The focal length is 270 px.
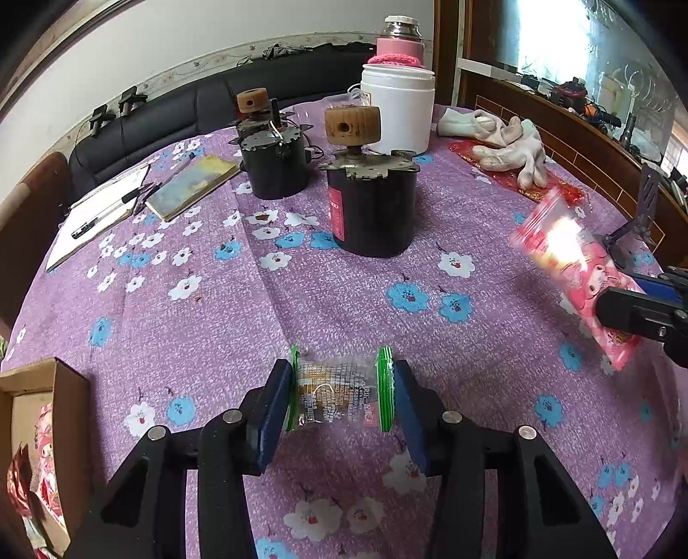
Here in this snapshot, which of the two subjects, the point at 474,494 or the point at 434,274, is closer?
the point at 474,494

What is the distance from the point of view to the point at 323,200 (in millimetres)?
220

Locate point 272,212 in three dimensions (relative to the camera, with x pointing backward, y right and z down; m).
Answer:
(-0.213, -0.058, -0.072)

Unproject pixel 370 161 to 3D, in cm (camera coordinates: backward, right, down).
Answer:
(-14.5, 1.8, -8.2)

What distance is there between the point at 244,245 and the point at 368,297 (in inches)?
3.94

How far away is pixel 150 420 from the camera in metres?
0.112

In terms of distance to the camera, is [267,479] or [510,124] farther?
[510,124]

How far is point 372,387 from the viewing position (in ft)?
0.371

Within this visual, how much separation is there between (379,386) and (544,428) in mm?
104

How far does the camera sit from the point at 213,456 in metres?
0.057

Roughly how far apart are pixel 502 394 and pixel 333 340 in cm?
10.0

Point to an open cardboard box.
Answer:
(39, 430)

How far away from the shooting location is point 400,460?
10.4cm

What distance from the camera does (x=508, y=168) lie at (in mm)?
237

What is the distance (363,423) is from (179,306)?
0.138 meters

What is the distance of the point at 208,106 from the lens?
83.9 cm

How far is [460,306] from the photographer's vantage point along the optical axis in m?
0.152

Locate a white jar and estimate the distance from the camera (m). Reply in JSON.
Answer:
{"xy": [398, 114], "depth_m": 0.225}

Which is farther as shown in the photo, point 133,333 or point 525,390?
point 133,333
